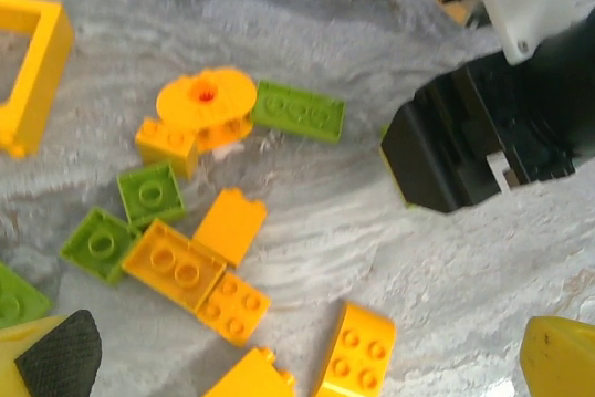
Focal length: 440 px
1. If this photo were printed on thin paper and held up to a light, would the flat orange brick located at (246, 394) look to the right or left of the curved orange brick located at (354, 363) when seen from the front?
left
2. Going to the flat orange brick located at (246, 394) after the curved orange brick located at (354, 363), would the gripper head left or right?
left
